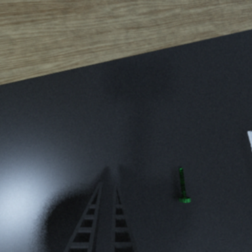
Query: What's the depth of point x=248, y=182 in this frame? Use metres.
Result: 0.266
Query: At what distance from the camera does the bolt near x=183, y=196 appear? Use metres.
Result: 0.218
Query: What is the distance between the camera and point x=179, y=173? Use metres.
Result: 0.224
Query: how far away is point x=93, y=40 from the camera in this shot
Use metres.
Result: 1.241
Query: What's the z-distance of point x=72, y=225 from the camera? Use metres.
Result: 0.181
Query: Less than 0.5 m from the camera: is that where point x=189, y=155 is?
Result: yes
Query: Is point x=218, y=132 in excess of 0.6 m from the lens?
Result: no
